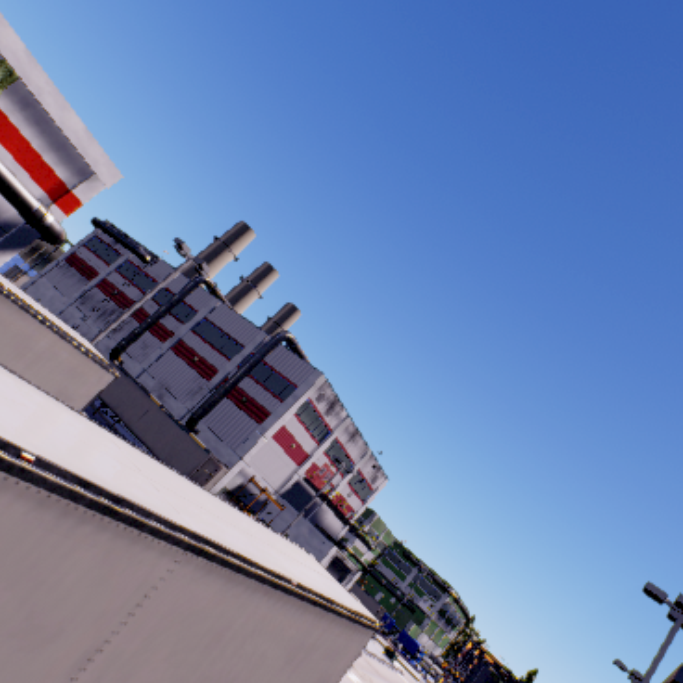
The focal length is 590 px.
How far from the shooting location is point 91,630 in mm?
6972

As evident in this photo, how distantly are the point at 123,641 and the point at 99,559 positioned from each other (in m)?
1.55

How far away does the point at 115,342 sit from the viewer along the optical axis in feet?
214

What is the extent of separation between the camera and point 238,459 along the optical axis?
51.8 meters

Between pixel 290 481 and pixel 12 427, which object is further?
pixel 290 481

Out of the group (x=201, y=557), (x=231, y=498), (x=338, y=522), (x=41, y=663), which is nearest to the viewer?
(x=41, y=663)

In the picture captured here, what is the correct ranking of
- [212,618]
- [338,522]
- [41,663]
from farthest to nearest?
[338,522], [212,618], [41,663]

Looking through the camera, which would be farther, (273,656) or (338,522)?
(338,522)

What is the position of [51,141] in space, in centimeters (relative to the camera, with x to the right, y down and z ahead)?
(-1346, -945, 2992)

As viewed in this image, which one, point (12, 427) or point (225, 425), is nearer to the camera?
point (12, 427)

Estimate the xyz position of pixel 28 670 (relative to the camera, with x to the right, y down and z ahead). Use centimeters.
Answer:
(-313, 338, 661)

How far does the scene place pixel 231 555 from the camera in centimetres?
823

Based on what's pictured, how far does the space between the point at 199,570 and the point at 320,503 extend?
58573 millimetres

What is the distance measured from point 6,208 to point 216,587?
2754cm

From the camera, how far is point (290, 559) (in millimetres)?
11694

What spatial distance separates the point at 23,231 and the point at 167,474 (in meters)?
25.4

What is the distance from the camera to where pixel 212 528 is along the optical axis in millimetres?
8653

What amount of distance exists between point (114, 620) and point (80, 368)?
44.9 feet

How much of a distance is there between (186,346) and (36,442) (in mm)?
57093

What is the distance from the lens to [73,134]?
98.9ft

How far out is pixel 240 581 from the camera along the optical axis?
8601 millimetres

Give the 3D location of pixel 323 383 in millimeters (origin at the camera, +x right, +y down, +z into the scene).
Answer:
(-1227, 3857, 55251)

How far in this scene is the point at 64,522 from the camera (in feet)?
19.7
